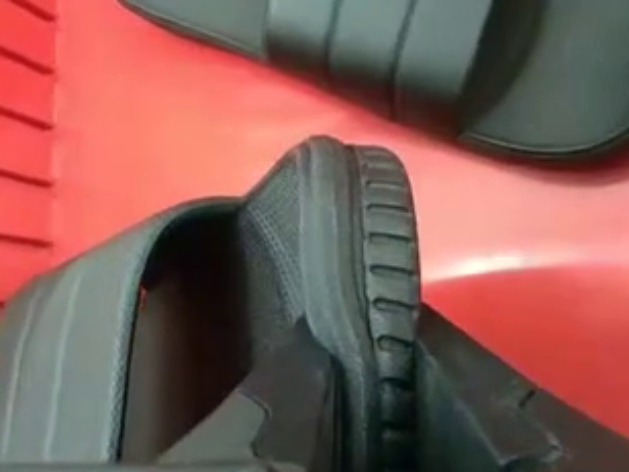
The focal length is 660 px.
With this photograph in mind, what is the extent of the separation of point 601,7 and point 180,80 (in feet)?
0.63

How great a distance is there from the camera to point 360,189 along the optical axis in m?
0.11

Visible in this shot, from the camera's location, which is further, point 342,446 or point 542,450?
point 342,446

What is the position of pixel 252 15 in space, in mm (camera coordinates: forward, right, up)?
(280, -26, 94)

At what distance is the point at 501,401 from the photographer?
0.234 feet

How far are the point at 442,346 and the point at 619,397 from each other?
0.522 feet

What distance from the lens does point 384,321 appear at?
0.09m

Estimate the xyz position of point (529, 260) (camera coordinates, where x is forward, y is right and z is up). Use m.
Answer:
(0.238, 0.078, -0.009)

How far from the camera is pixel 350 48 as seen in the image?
226 millimetres

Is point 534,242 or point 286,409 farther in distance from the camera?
point 534,242

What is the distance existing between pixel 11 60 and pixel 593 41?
0.27 meters

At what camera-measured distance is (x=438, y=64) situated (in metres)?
0.22

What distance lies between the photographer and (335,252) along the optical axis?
0.10 metres

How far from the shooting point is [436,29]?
21.6 cm

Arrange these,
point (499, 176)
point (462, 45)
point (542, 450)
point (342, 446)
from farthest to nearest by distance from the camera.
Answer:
point (499, 176) > point (462, 45) > point (342, 446) > point (542, 450)

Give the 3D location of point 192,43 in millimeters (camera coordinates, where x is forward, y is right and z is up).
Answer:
(320, -59, 93)

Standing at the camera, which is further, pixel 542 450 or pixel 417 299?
pixel 417 299

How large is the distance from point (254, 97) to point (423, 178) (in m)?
0.09

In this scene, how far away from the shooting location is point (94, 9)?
0.35 meters

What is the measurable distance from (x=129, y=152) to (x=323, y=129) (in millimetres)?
106

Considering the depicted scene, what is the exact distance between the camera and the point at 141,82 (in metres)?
0.33

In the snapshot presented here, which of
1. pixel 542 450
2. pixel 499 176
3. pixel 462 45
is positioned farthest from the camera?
pixel 499 176

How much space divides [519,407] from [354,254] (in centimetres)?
3.7
